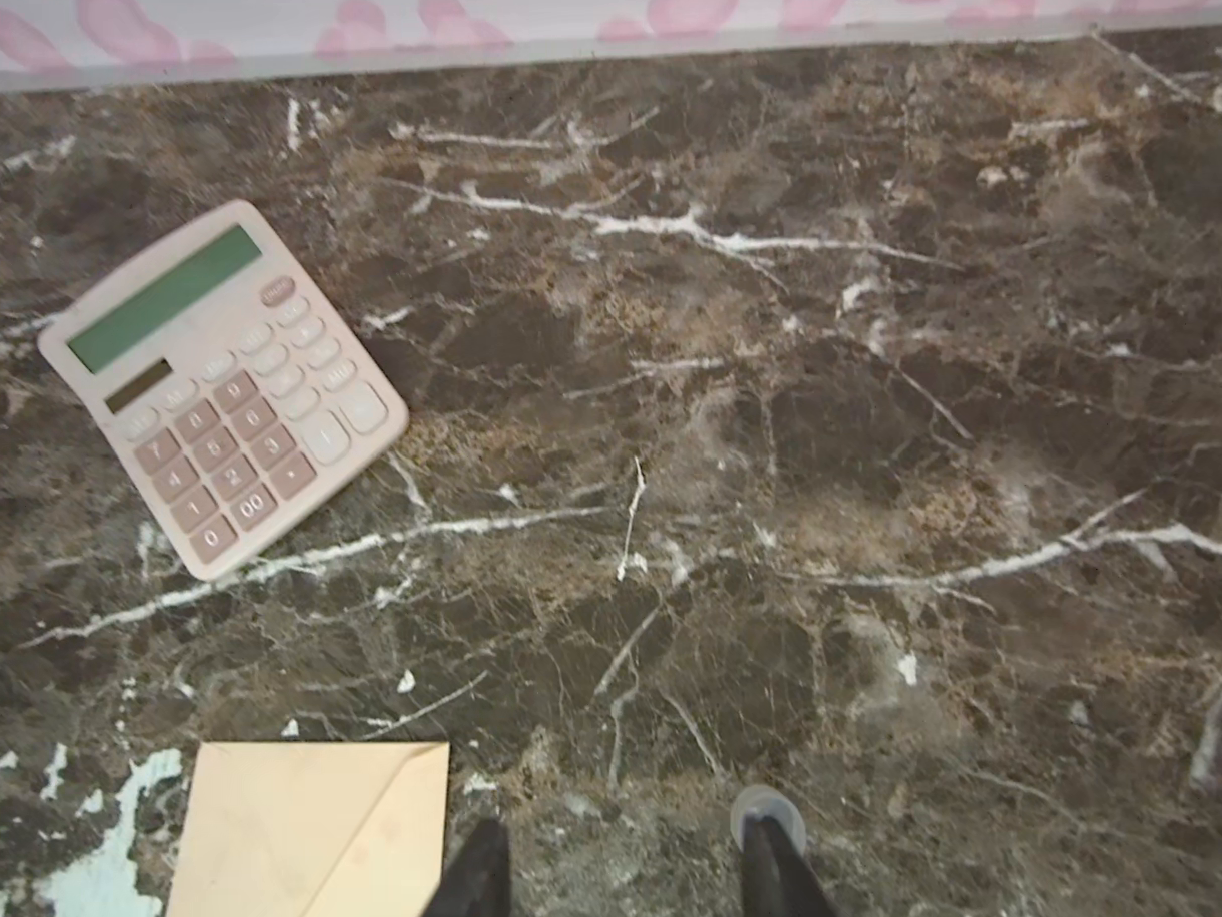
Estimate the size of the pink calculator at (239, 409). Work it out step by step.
Physical span: about 15.1 cm
Opposite edges: (129, 260), (313, 509)
Apparent span = sqrt((313 - 129)^2 + (509 - 260)^2) = 310 px
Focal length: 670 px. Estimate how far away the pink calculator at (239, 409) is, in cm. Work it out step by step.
Distance = focal length * physical span / apparent span = 670 * 15.1 / 310 = 32.6 cm
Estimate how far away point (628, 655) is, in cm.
29.5
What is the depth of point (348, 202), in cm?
39.6
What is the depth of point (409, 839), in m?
0.271
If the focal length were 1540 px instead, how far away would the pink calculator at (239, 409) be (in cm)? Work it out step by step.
Distance = focal length * physical span / apparent span = 1540 * 15.1 / 310 = 75.0 cm
